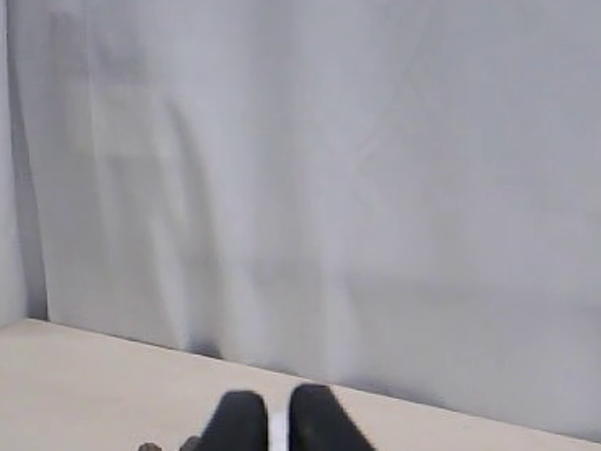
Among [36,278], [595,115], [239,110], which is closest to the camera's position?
[595,115]

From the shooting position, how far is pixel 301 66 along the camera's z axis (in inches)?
30.56

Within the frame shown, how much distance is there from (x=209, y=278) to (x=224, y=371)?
10.5 cm

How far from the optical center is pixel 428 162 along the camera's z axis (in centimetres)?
75.3

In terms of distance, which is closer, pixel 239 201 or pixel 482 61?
pixel 482 61

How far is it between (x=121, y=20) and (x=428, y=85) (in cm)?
32.8

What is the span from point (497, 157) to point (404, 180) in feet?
0.286

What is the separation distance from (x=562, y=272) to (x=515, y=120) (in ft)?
0.460

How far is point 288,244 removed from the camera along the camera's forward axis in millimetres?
839

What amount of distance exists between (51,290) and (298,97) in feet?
1.403

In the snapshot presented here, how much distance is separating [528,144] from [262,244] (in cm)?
28.7

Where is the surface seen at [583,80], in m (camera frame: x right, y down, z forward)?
(0.228, -0.116, 0.681)

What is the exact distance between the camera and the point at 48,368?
902mm

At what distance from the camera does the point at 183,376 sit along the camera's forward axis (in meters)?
0.877

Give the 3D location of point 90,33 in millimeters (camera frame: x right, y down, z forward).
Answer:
(-224, -204, 857)

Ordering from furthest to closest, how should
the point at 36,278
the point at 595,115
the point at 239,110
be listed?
the point at 36,278, the point at 239,110, the point at 595,115

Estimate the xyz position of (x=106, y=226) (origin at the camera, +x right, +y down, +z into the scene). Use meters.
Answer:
(-0.225, 0.001, 0.925)

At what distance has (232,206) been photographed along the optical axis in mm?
851

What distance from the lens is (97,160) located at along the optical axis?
901 millimetres

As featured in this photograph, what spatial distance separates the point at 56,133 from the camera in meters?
0.912

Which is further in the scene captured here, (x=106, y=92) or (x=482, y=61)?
(x=106, y=92)

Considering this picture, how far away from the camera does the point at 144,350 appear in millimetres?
943
